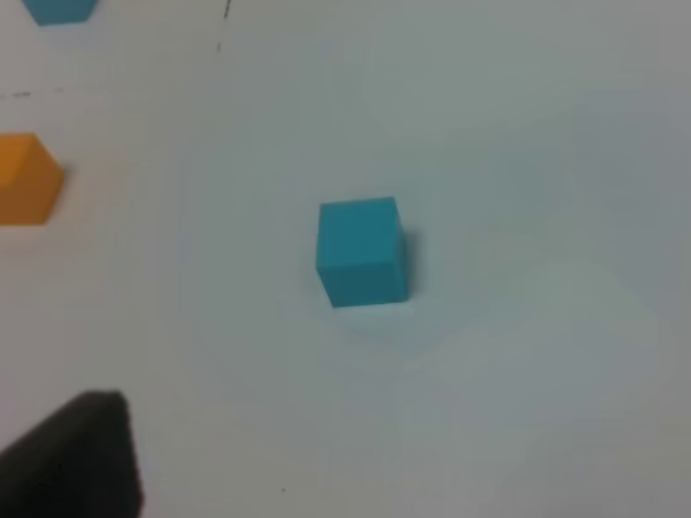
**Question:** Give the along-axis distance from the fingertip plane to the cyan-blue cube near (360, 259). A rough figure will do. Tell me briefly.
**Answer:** 0.25 metres.

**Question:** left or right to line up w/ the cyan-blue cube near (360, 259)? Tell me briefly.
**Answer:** Hmm, left.

